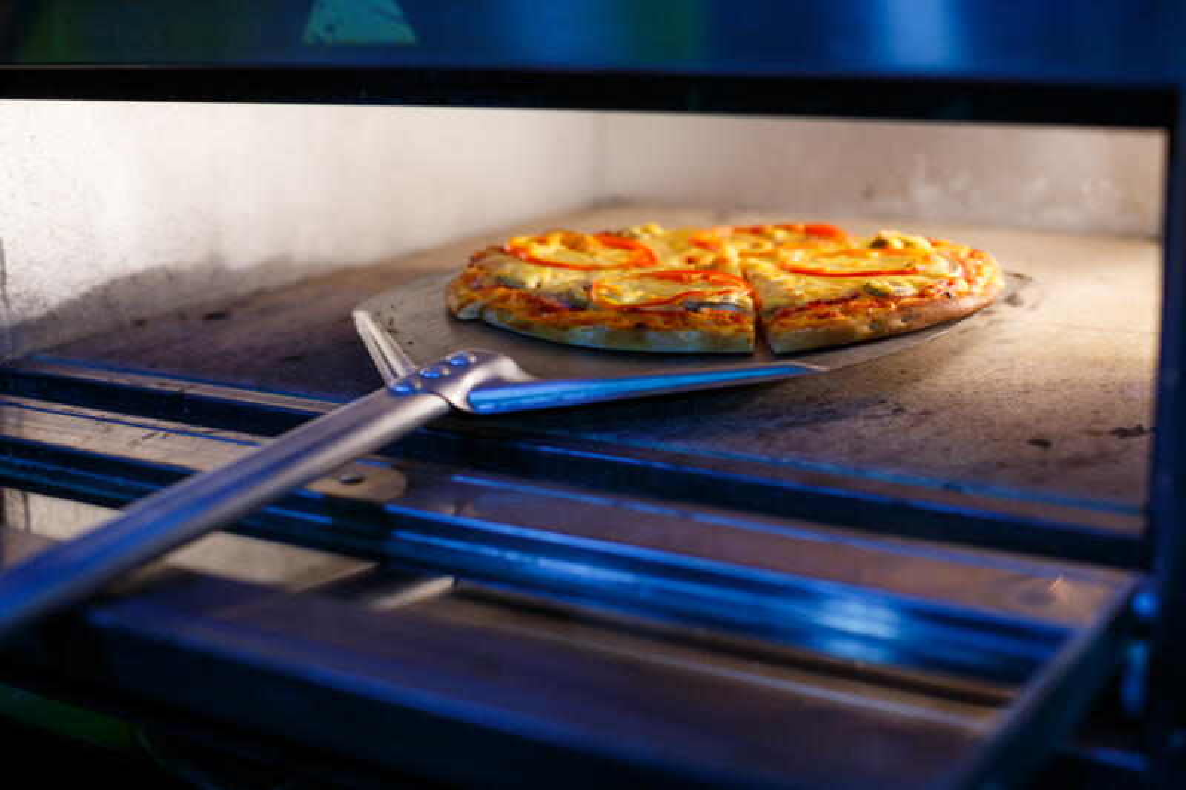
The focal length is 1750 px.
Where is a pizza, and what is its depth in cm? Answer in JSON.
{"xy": [721, 285], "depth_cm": 93.9}
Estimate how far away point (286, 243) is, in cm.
115.7
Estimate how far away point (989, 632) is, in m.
0.635
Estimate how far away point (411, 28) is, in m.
0.682
